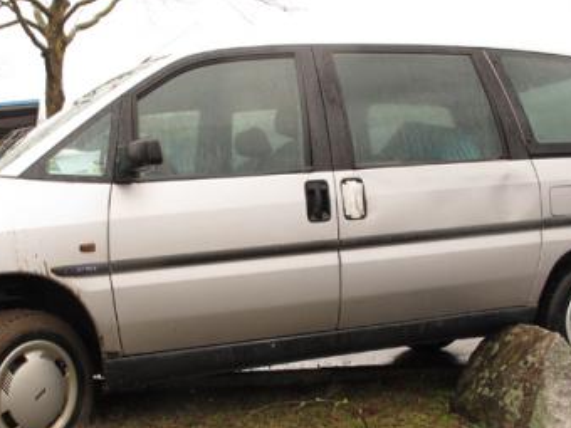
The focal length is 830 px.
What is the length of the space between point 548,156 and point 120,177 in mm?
2448

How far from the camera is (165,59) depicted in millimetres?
4144

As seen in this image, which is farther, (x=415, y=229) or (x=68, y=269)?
(x=415, y=229)

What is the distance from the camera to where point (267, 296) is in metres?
4.00

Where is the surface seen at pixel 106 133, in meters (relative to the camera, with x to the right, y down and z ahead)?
(-0.85, -0.38, 3.91)

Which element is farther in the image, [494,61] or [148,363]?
[494,61]

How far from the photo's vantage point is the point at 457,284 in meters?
4.47

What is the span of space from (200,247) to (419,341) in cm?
141

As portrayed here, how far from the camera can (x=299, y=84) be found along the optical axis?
14.1 feet

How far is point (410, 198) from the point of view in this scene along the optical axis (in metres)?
4.31

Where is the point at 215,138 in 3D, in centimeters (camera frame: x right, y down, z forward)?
(-34, -37, 405)

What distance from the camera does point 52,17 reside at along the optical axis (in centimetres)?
1151

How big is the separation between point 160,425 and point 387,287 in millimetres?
1350

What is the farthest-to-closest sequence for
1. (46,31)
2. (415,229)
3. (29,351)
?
(46,31) > (415,229) > (29,351)

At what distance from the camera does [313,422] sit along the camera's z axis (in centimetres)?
418

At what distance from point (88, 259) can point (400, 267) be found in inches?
62.9

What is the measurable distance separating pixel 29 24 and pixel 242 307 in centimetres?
885

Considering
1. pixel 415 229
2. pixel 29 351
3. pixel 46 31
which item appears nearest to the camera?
pixel 29 351

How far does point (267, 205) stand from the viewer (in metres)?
3.99

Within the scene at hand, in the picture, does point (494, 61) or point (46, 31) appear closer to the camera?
point (494, 61)

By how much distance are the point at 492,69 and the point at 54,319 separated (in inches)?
111

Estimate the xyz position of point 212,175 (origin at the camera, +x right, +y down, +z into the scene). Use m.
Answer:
(-0.35, -0.18, 3.96)

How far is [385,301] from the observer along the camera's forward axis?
14.1ft
